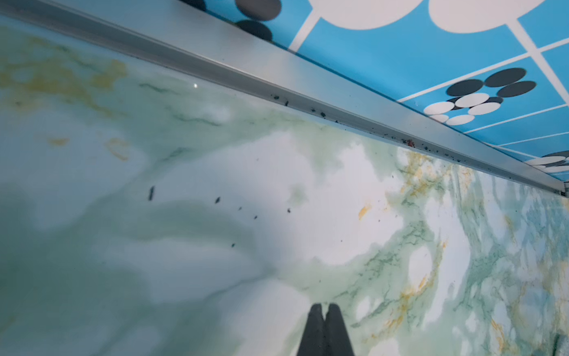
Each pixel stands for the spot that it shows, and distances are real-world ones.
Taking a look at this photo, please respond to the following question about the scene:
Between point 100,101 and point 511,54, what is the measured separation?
205mm

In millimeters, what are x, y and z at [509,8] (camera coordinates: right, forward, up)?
(108, 113, 77)

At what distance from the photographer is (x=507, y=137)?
28.4cm

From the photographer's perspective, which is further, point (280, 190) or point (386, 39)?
point (386, 39)

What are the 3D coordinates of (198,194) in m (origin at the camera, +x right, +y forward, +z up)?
(-0.029, 0.101, -0.005)

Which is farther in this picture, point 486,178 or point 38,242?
point 486,178

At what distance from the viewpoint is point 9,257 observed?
7.7cm

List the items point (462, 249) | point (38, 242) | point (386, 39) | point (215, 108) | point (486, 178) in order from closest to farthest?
point (38, 242)
point (215, 108)
point (386, 39)
point (462, 249)
point (486, 178)

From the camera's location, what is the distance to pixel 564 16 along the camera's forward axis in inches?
4.47

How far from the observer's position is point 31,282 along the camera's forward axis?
0.259 ft

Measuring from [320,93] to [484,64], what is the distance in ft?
0.356

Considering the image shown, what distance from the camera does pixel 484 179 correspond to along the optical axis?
0.235 metres

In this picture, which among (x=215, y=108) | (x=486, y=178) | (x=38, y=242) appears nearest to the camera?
(x=38, y=242)

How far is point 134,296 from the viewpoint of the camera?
89mm

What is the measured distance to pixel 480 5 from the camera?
0.373 feet

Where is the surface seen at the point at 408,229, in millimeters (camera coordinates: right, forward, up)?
(79, 164, -30)

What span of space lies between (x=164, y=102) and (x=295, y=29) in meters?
0.079

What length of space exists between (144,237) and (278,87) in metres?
0.087

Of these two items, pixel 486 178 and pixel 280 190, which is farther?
pixel 486 178

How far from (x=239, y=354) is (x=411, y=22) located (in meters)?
0.156

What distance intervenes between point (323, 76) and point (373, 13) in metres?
0.045

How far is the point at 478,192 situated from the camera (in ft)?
0.733

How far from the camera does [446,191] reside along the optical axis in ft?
0.638
